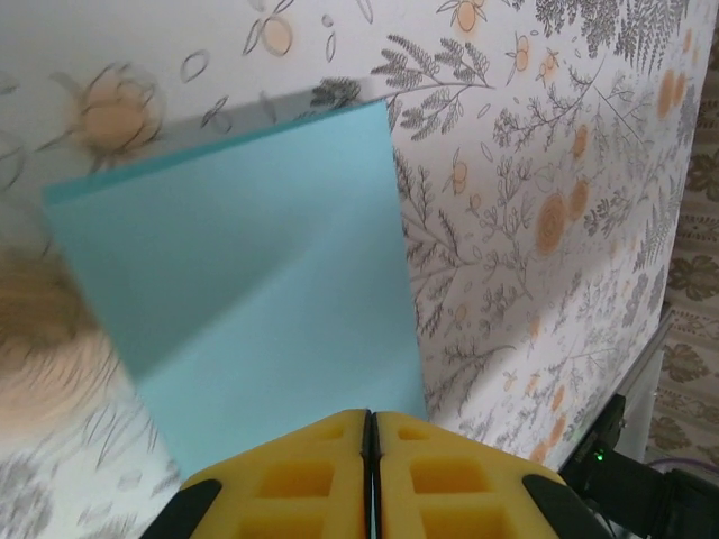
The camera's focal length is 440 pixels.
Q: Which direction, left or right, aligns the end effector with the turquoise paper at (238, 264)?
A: left
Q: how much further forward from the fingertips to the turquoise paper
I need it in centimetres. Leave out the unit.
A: 3.8
